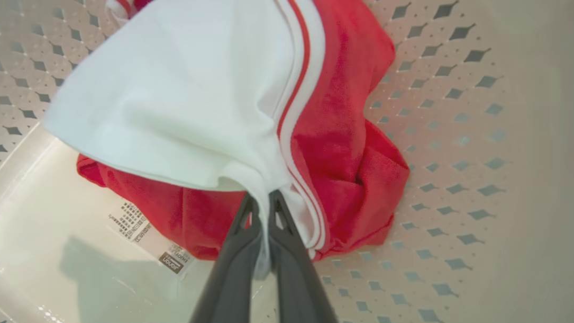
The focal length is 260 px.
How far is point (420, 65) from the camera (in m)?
0.136
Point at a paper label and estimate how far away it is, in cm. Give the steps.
Pixel: (127, 220)
Edge pixels: (114, 209), (188, 269)
Span in pixels = sqrt((188 - 114)**2 + (269 - 209)**2) = 95 px
Actual span ~ 6.4 cm
Depth = focal length * actual span / span in pixels = 260 * 6.4 / 95 = 17.5 cm
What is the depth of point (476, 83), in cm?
11.8
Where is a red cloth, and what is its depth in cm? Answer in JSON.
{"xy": [351, 164], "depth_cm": 14.0}
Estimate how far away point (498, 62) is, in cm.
10.7
